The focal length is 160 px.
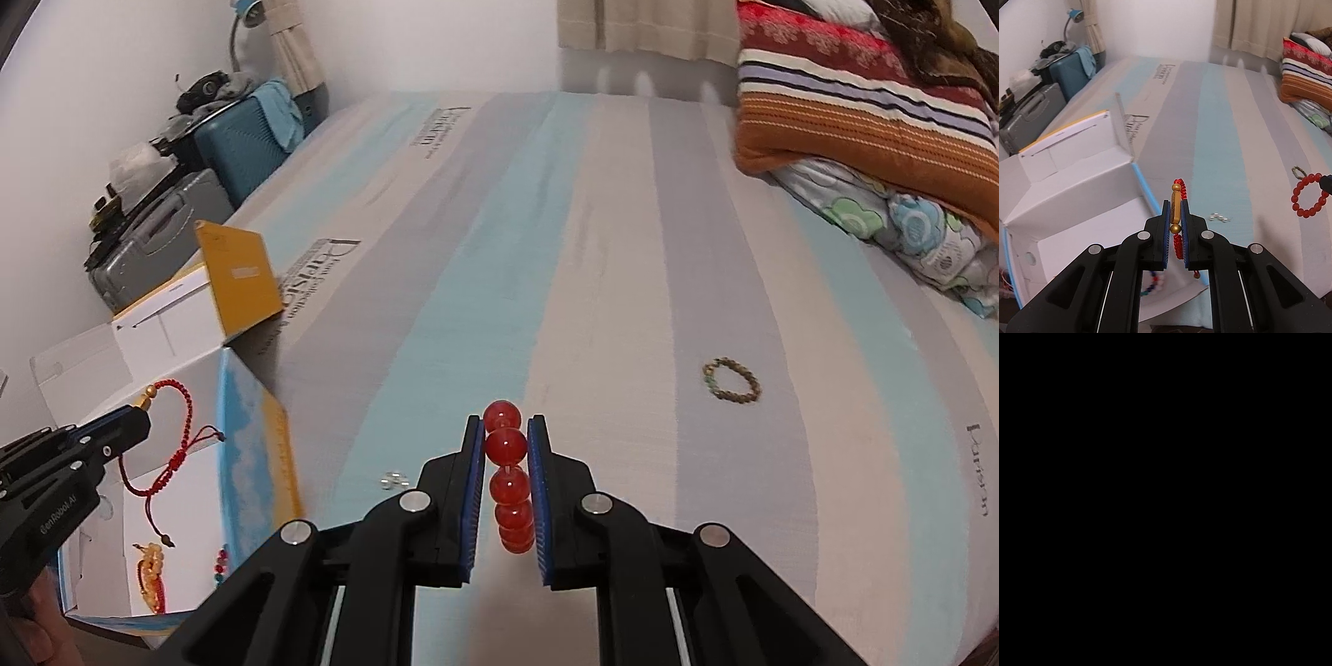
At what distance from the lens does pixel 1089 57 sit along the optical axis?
818 millimetres

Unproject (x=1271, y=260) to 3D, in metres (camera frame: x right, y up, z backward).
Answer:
(0.046, -0.042, -0.049)

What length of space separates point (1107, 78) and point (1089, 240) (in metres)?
0.899

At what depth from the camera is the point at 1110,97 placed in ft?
2.262

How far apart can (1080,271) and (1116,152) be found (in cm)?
33.4

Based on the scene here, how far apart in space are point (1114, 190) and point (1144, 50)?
1117 mm

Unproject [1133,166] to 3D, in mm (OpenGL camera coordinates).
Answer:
(-54, 0, -264)

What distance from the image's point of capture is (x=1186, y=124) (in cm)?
52.6

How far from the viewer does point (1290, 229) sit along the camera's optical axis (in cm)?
27.2

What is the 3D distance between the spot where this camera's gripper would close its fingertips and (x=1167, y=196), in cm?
22.6

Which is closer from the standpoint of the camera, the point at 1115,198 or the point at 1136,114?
the point at 1115,198

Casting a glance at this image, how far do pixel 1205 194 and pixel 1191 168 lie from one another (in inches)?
3.13

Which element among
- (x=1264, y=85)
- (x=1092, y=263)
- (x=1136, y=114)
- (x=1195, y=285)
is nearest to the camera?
(x=1092, y=263)

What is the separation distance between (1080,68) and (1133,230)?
1.056 m

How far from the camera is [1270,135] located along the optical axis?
1.615 ft

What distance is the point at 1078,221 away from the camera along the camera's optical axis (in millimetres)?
306

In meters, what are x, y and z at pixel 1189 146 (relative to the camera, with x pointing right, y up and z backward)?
(0.069, 0.059, -0.457)

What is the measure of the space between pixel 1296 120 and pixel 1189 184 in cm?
70.9

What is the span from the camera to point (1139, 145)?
46.8cm

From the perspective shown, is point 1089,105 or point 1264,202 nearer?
point 1264,202

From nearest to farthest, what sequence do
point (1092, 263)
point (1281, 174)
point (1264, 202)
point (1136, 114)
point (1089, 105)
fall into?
1. point (1092, 263)
2. point (1264, 202)
3. point (1281, 174)
4. point (1136, 114)
5. point (1089, 105)

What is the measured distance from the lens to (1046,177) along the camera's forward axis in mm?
396

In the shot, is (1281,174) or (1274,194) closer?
(1274,194)

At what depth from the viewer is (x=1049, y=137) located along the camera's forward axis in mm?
376

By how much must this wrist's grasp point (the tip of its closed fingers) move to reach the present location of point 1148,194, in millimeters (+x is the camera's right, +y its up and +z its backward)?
(-33, -5, -101)

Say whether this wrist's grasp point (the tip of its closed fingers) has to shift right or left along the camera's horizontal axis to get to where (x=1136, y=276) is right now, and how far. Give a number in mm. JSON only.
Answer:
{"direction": "left", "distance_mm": 20}

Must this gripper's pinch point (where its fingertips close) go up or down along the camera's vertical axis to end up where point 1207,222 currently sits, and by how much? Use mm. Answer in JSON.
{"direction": "down", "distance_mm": 82}
